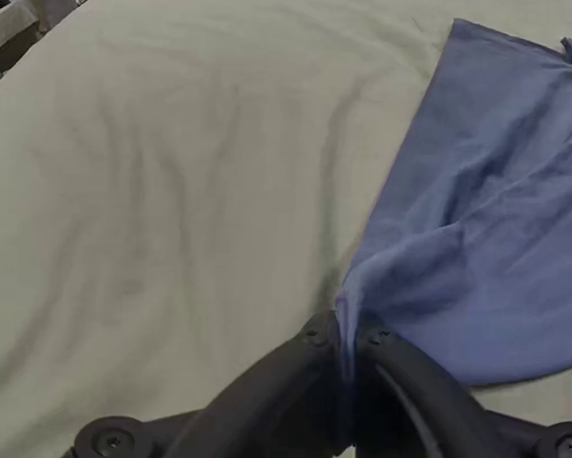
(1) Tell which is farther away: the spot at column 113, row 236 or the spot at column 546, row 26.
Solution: spot at column 546, row 26
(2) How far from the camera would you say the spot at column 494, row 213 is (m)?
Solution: 0.173
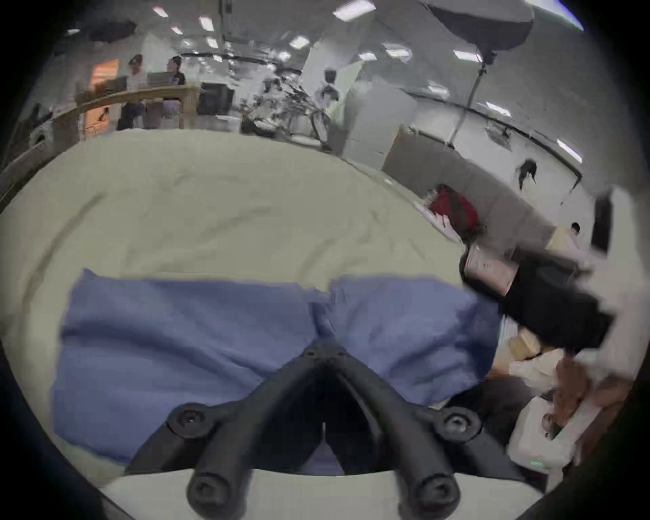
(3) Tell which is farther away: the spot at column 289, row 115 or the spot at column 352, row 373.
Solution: spot at column 289, row 115
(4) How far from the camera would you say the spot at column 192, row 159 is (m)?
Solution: 0.376
